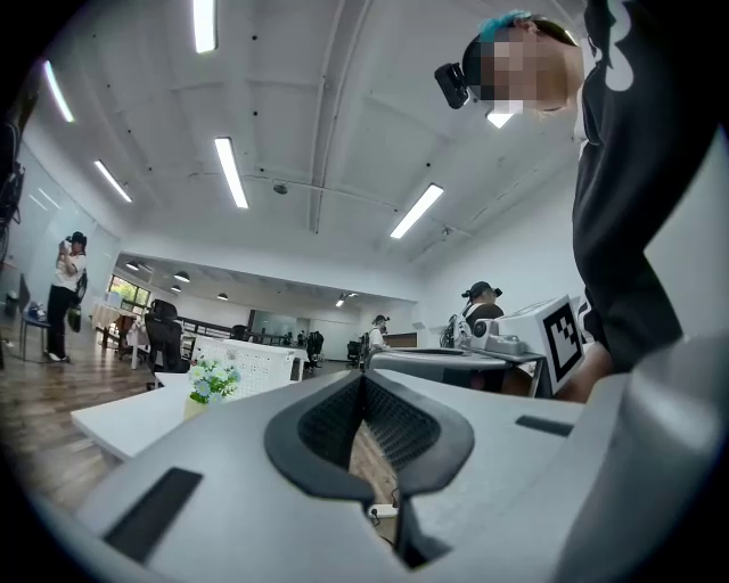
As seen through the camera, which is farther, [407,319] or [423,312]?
[407,319]

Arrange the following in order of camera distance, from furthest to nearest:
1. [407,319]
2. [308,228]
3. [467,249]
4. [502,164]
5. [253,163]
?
[407,319], [308,228], [467,249], [253,163], [502,164]

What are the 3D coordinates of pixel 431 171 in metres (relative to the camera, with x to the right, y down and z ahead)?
(1.003, -1.727, 2.145)

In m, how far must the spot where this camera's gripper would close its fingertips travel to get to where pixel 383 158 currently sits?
2.770

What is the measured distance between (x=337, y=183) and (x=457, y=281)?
2845 millimetres

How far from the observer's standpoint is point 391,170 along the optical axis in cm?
226.1

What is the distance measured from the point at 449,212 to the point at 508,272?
1470mm

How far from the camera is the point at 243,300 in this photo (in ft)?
17.450

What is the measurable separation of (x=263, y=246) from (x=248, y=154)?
1849 millimetres

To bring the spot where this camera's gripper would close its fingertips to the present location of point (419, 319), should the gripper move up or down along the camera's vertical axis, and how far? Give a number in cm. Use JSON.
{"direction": "down", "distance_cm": 71.0}

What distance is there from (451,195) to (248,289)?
648.5 cm

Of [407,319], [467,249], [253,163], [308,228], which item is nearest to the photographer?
[253,163]

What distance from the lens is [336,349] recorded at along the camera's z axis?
217.92 inches

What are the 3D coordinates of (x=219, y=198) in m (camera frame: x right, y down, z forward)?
(-3.149, -1.966, 2.846)

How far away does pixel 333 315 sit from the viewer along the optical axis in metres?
5.773

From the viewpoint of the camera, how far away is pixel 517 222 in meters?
2.004

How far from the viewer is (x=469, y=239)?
9.679ft

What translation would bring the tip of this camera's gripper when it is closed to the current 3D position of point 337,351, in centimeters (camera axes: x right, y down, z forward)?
(-85.9, 207.3, 541.8)

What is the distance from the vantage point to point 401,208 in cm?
251.6

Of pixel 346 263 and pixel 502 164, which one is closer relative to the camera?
pixel 502 164

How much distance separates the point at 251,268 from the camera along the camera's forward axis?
3.174 meters

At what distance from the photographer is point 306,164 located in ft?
7.628

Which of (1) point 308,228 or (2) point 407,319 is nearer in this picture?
(1) point 308,228

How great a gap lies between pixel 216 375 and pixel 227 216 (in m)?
4.291

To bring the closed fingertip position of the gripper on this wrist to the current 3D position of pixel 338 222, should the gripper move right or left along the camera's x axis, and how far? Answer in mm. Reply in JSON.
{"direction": "left", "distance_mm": 518}

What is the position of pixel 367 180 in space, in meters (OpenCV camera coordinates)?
(0.069, -1.737, 2.493)

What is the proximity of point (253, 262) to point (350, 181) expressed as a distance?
98.52 inches
